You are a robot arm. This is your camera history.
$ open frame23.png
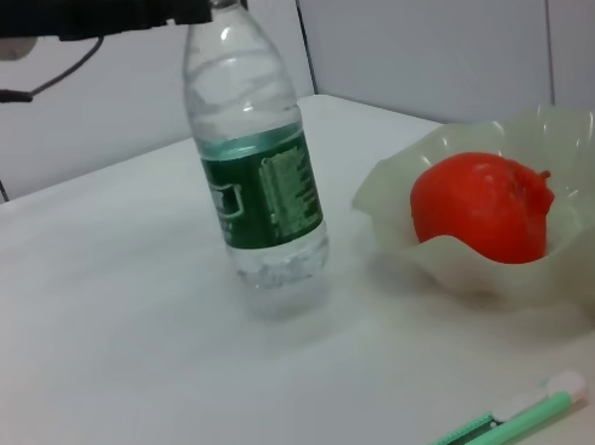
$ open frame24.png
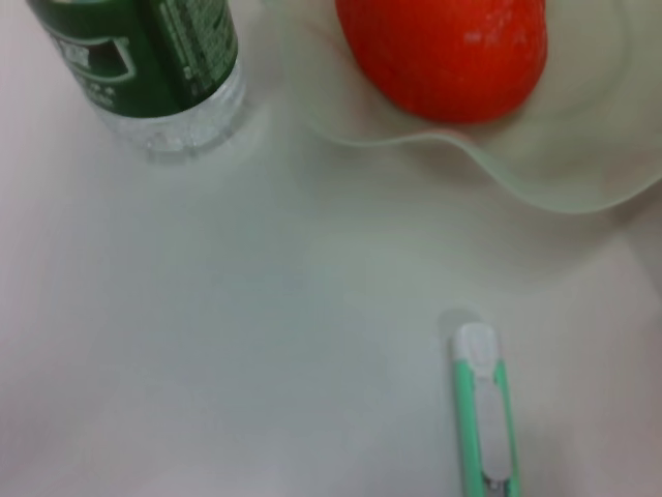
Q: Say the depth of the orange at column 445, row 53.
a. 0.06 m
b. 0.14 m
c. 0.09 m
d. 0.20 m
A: d
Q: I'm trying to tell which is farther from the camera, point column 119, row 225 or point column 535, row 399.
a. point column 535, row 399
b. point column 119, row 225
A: b
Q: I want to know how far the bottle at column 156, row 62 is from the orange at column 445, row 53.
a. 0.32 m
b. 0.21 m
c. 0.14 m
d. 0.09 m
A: d
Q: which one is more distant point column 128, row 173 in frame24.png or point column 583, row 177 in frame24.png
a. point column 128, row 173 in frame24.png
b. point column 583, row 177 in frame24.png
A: a
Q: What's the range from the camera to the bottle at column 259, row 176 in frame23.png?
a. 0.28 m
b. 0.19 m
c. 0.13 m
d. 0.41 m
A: d
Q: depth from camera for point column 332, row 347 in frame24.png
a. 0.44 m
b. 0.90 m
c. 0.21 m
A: c
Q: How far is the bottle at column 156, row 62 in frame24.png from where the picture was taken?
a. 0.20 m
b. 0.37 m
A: a
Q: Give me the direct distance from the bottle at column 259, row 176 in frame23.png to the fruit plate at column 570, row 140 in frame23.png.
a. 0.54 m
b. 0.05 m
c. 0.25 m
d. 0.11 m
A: c
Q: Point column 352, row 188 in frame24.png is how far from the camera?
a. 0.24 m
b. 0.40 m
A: a
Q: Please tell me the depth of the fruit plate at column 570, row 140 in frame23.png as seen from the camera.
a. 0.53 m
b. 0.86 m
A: a
